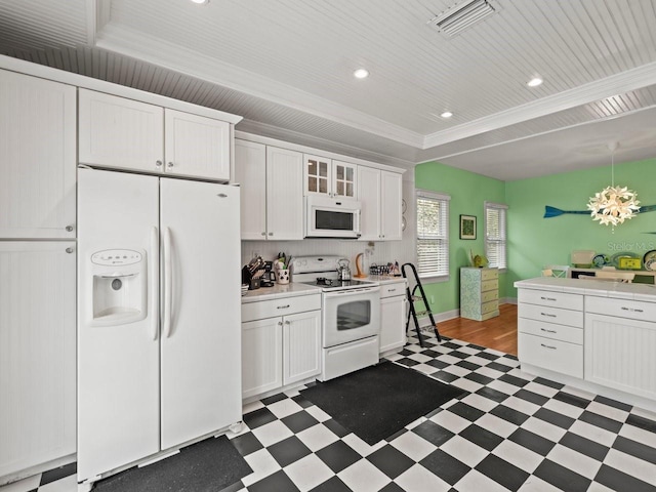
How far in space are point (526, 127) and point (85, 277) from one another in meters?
4.22

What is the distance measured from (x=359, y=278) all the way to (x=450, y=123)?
214 centimetres

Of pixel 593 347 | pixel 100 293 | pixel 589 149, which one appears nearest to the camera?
pixel 100 293

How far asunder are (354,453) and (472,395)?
1.35 meters

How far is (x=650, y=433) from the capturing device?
2.24 metres

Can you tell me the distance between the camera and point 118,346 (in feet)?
6.16

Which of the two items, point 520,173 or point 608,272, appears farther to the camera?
point 520,173

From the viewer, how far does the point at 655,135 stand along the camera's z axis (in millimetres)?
3869

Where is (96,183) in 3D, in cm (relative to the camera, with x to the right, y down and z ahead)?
(-135, -36, 183)

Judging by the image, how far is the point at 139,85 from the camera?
97.3 inches

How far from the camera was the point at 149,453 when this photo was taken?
77.4 inches

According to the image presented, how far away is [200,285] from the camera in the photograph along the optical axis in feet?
7.12

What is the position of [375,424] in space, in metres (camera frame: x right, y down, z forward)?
(0.36, 1.36, 2.38)

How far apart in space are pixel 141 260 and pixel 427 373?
9.36ft

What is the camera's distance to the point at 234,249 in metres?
2.32

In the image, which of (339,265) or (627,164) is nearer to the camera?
(339,265)

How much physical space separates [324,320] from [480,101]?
266cm

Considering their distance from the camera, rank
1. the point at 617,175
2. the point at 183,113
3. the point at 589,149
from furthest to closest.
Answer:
the point at 617,175 > the point at 589,149 > the point at 183,113

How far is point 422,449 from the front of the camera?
2094 millimetres

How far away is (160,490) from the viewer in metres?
1.76

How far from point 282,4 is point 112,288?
2.00 m

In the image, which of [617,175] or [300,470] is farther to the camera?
[617,175]

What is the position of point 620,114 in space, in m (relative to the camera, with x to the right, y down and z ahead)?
(2.89, -1.30, 3.09)
